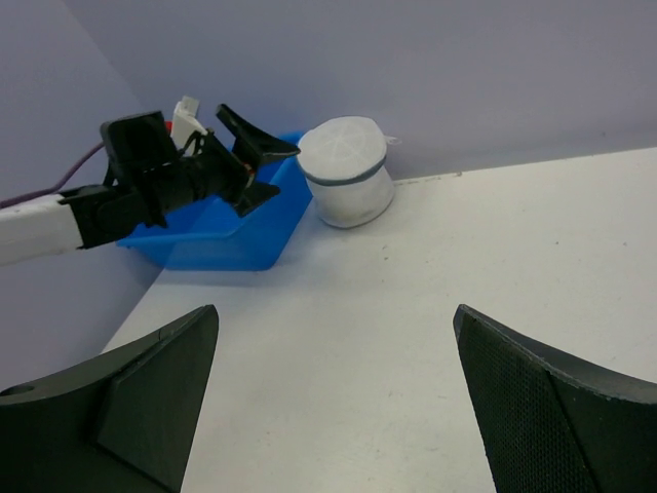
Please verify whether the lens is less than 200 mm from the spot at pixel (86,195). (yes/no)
no
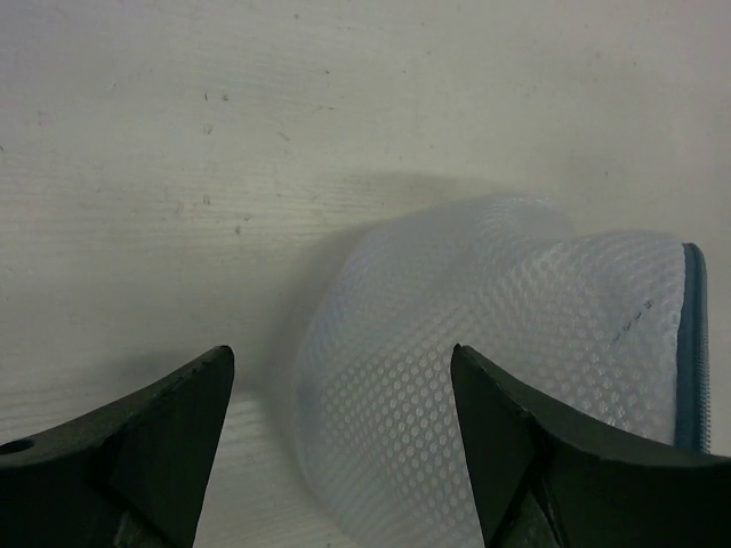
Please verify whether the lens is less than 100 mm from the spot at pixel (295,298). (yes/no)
no
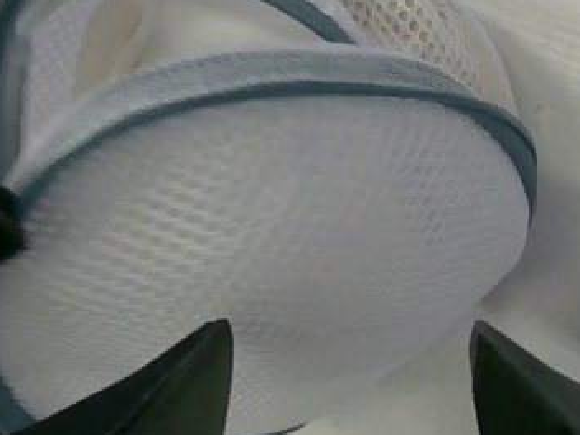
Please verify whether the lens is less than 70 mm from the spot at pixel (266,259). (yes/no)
no
